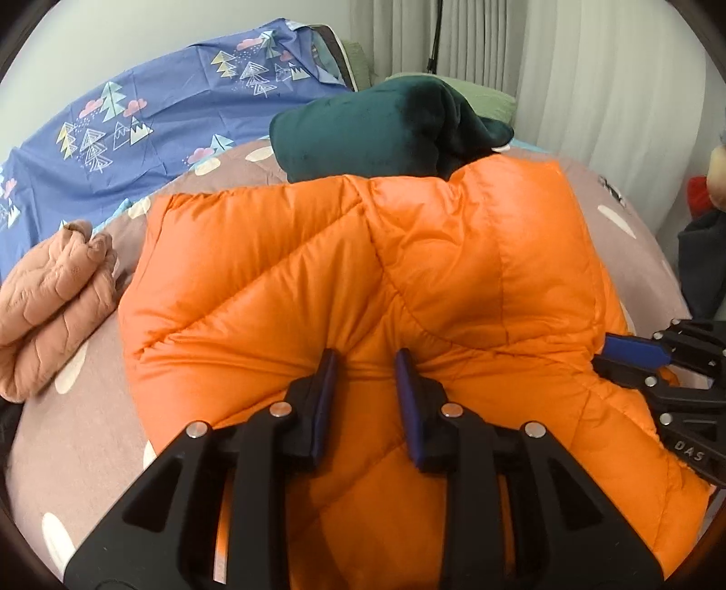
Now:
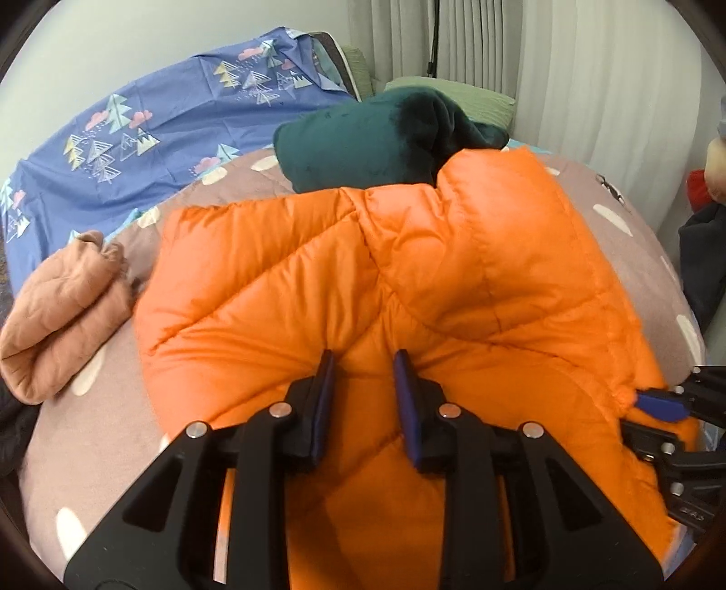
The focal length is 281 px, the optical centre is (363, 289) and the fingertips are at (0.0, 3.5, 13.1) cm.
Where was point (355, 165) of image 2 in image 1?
[355, 155]
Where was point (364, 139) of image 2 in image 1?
[366, 128]
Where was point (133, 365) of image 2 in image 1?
[117, 362]
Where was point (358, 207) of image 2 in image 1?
[364, 200]
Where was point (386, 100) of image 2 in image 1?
[391, 88]
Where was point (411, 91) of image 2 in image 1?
[418, 80]
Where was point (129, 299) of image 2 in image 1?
[113, 292]
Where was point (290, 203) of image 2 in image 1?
[290, 193]
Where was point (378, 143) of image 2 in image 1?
[381, 132]
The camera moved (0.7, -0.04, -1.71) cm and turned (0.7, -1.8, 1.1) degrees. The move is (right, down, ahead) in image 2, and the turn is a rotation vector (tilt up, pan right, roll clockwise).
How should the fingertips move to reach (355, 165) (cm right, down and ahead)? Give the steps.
Same point in image 1: (355, 155)
Lens distortion: small
Corrected for the turn = (355, 155) rotated by (-0.7, 1.8, -1.1) degrees = (361, 159)
Disparity in x = 361 - 355 = 6 px, too small to triangulate
Depth: about 28.6 cm
Right of the camera: about -0.9 cm
Down from the camera: about -13.6 cm
Offset = (right, down, depth) - fingertips = (-0.9, -13.6, 28.6) - (0.0, 3.5, 13.1) = (-0.9, -17.1, 15.5) cm
Is that point where the fingertips would close? no
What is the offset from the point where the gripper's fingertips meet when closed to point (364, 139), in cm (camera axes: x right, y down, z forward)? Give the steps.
Same point in image 1: (366, 128)
Lens distortion: too large to triangulate
Depth: about 26.5 cm
Right of the camera: about 0.1 cm
Down from the camera: about -15.8 cm
Offset = (right, down, depth) - fingertips = (0.1, -15.8, 26.5) - (0.0, 3.5, 13.1) = (0.1, -19.3, 13.4) cm
Is that point where the fingertips would close? no
